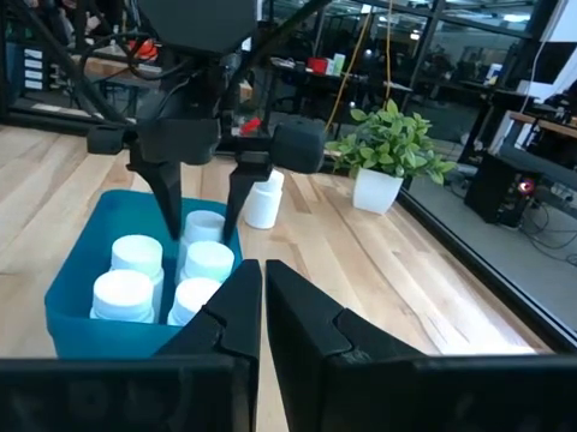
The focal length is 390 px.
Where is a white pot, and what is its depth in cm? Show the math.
Location: (375, 191)
Opposite edges: (355, 187), (396, 197)
Span in the image = √((396 - 355)² + (197 - 187)²) = 42 px
Physical span ≈ 6.2 cm
Distance from the camera = focal length × physical span / span in the image = 390 × 6.2 / 42 = 57.6 cm
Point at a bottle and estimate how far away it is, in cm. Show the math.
Location: (122, 304)
Opposite edges: (94, 296), (152, 296)
Span in the image = 152 - 94 = 58 px
Physical span ≈ 3.2 cm
Distance from the camera = focal length × physical span / span in the image = 390 × 3.2 / 58 = 21.5 cm
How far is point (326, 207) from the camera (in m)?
0.60
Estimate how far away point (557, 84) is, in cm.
342.1
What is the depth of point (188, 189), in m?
0.58
